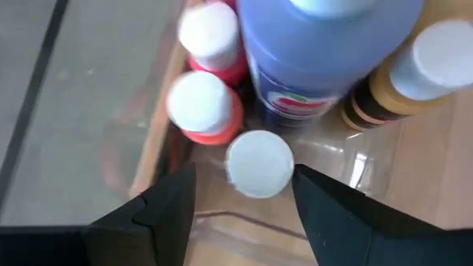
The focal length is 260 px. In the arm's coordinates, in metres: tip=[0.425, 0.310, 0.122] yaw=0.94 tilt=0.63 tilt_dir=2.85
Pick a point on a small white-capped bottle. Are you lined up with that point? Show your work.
Small white-capped bottle: pixel (259, 163)
Spot straight below the gripper: (245, 173)
Gap right in the picture ≈ 0.006 m
Gap up in the picture ≈ 0.003 m
Picture right, in the arm's axes = (cos(yaw), sin(yaw)) = (cos(0.94), sin(0.94)) = (0.590, 0.808)
Picture up, in the arm's axes = (-sin(yaw), cos(yaw)) = (-0.808, 0.590)
Move = gap right * picture right + gap up * picture up = 0.006 * (0.590, 0.808) + 0.003 * (-0.808, 0.590) = (0.001, 0.007) m
Goal = tip + move = (0.425, 0.310) + (0.001, 0.007) = (0.426, 0.317) m
Distance to move = sqrt(0.001^2 + 0.007^2) = 0.007 m
Lined up (within 0.02 m)? 0.007 < 0.02, so yes
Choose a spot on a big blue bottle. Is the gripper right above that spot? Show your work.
Big blue bottle: pixel (314, 47)
Spot straight below the gripper: (245, 173)
Gap right in the picture ≈ 0.026 m
Gap up in the picture ≈ 0.030 m
Picture right, in the arm's axes = (cos(yaw), sin(yaw)) = (cos(0.94), sin(0.94)) = (0.590, 0.808)
Picture up, in the arm's axes = (-sin(yaw), cos(yaw)) = (-0.808, 0.590)
Move = gap right * picture right + gap up * picture up = 0.026 * (0.590, 0.808) + 0.030 * (-0.808, 0.590) = (-0.009, 0.039) m
Goal = tip + move = (0.425, 0.310) + (-0.009, 0.039) = (0.416, 0.349) m
Distance to move = sqrt((-0.009)^2 + 0.039^2) = 0.040 m
Lined up (within 0.02 m)? 0.040 >= 0.02, so no
